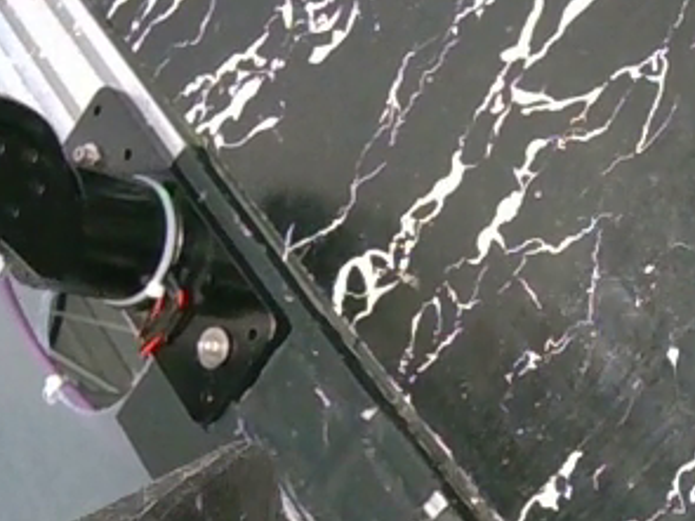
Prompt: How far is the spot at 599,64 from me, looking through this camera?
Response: It's roughly 40.2 centimetres from the lens.

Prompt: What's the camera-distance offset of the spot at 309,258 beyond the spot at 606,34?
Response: I'd say 8.6 centimetres.

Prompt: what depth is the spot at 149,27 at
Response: About 59.8 centimetres from the camera.

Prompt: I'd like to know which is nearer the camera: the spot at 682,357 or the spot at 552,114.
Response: The spot at 682,357, I think.

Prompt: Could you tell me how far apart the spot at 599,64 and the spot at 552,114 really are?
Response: About 2.7 centimetres, straight-line.

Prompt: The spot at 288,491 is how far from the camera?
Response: 47.6 centimetres from the camera.

